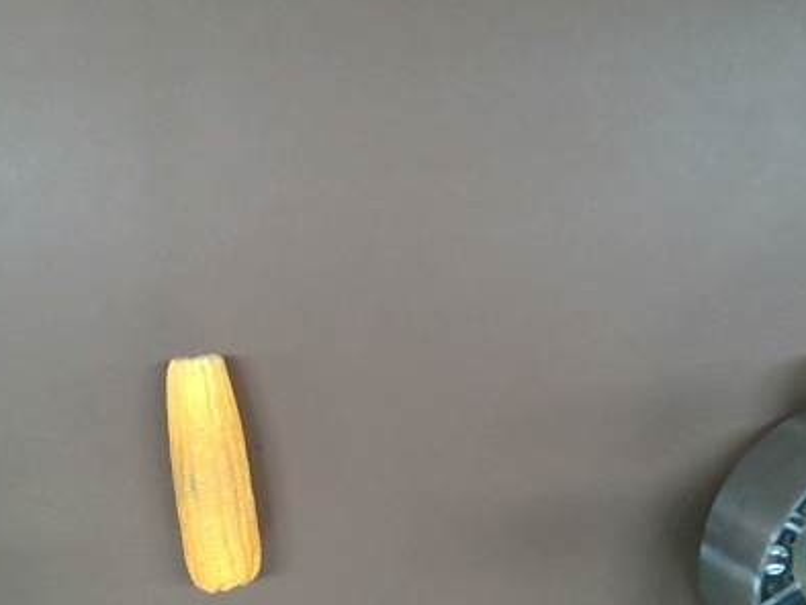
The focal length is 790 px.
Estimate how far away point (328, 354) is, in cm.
52.6
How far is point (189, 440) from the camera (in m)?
0.496
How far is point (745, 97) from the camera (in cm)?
49.4
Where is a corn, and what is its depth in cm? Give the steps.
Pixel: (205, 432)
Opposite edges: (193, 358), (229, 588)
Apparent span = √((229 - 193)² + (588 - 358)²) = 233 px
True span ≈ 15.1 cm
Distance = focal length · true span / apparent span = 790 · 15.1 / 233 = 51.2 cm
